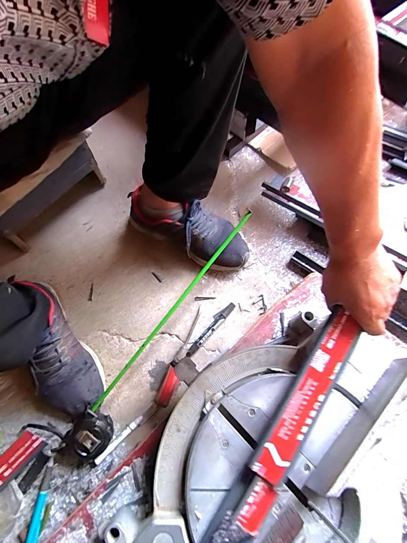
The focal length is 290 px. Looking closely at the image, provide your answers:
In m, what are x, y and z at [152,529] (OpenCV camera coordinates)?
(-0.064, 0.328, 0.364)

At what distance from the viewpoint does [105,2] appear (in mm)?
222

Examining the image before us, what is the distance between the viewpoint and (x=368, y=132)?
0.275 meters

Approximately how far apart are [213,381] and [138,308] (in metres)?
0.229

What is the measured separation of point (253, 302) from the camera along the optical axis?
1.924 feet

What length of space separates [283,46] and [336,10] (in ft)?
0.136

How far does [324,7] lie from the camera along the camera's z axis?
0.211 meters

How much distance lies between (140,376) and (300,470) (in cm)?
30.2

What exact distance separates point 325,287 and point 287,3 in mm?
326

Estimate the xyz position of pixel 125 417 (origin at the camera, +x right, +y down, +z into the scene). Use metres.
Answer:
(-0.139, 0.261, 0.513)

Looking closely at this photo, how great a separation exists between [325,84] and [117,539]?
563 mm

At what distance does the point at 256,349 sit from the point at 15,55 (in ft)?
1.499

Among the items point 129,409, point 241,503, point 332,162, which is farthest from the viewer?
point 129,409

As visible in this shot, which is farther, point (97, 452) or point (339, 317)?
point (97, 452)

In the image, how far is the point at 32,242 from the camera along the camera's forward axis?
0.655 m

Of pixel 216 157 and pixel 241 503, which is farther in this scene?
pixel 216 157

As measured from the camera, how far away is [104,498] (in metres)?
0.437

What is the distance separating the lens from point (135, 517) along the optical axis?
0.417 metres

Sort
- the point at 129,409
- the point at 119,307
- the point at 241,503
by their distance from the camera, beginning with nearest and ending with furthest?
the point at 241,503, the point at 129,409, the point at 119,307

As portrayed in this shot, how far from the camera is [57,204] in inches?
27.21

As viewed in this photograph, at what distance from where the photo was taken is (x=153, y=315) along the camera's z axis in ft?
1.926

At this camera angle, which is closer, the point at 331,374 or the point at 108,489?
the point at 331,374

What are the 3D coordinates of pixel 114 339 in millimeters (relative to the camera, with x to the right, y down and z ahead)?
(-177, 136, 568)
